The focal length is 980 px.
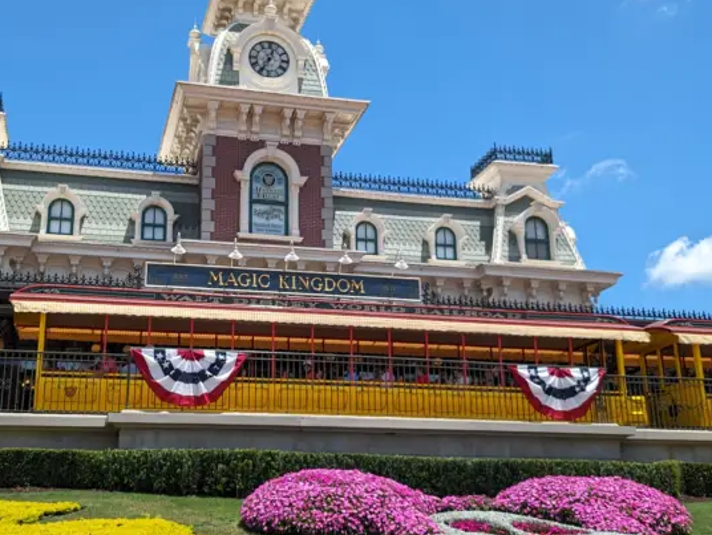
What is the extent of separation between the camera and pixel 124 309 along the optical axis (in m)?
20.5

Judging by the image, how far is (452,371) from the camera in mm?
24299

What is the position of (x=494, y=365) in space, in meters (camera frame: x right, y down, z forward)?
(3.50, 2.47, 25.08)

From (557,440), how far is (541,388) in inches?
43.8

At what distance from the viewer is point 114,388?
1938 centimetres

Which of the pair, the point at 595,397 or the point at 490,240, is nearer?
the point at 595,397

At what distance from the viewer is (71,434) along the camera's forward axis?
18517 mm

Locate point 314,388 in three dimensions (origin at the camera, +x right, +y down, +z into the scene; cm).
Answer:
(-86, 246, 2014)

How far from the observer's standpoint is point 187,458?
1713 centimetres

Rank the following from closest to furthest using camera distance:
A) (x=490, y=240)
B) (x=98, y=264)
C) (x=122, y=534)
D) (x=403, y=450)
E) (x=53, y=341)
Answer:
1. (x=122, y=534)
2. (x=403, y=450)
3. (x=53, y=341)
4. (x=98, y=264)
5. (x=490, y=240)

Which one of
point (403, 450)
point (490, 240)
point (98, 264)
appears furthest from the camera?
point (490, 240)

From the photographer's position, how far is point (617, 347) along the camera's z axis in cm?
2400

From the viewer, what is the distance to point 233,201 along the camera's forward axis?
34218 millimetres

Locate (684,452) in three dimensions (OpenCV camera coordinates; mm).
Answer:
(7144, 4007, 21765)

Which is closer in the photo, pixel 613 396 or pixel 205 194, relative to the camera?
pixel 613 396

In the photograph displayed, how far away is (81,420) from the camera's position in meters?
18.4

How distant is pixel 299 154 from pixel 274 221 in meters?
2.83

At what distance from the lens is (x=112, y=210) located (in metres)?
34.7

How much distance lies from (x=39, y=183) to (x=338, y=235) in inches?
430

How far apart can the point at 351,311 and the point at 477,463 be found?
5.31 meters

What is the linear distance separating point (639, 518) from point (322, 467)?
17.5 ft

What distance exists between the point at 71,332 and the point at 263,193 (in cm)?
1444

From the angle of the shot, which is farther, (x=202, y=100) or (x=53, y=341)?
(x=202, y=100)
